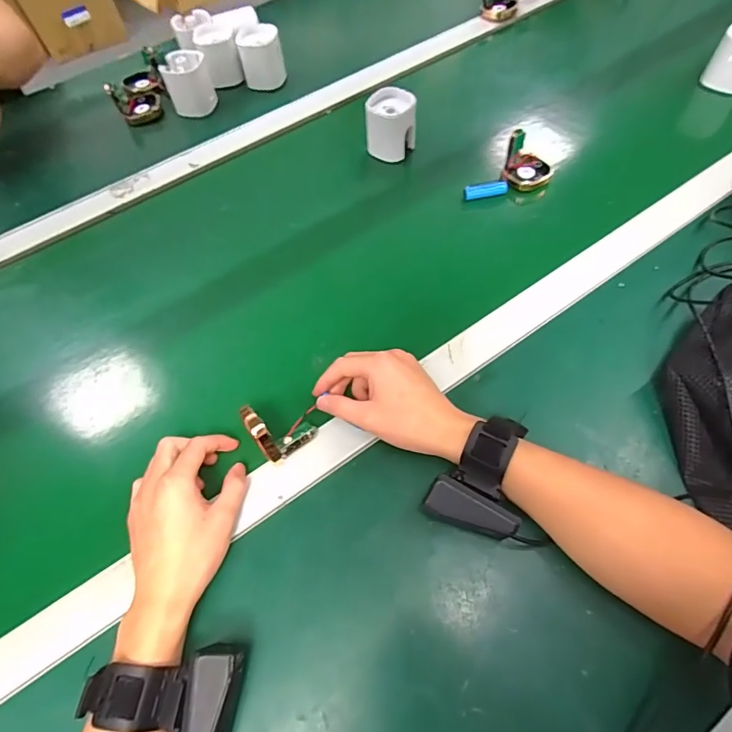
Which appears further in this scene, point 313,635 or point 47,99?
point 47,99

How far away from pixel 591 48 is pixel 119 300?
1.249m

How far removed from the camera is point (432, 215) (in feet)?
1.944

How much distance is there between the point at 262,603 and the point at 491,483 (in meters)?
0.199

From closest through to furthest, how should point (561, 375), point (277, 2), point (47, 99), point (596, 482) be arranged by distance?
point (596, 482)
point (561, 375)
point (47, 99)
point (277, 2)

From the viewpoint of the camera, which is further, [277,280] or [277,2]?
[277,2]

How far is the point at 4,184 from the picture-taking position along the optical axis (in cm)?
66.1

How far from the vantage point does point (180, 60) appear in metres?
0.650

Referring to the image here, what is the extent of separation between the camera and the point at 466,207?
0.596 m

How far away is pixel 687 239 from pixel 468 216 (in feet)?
0.797

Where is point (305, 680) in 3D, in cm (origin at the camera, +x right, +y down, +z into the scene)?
(-4.4, 23.0, 34.4)

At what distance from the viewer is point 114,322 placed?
0.532m

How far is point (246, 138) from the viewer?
650 millimetres

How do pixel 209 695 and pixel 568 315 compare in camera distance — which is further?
pixel 568 315

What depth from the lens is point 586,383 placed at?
1.480ft

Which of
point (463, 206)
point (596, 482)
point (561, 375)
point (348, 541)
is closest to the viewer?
point (596, 482)

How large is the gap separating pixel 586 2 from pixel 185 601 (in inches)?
55.42

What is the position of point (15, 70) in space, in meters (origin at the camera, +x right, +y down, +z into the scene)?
(-0.522, -0.440, 0.701)

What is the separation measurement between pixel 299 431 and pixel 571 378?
0.265 m

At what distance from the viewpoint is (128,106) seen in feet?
2.259

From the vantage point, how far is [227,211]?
2.013 feet

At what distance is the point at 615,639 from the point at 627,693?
3.3cm

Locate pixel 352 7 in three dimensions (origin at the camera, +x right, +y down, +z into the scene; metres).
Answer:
(-0.029, -0.772, 1.014)
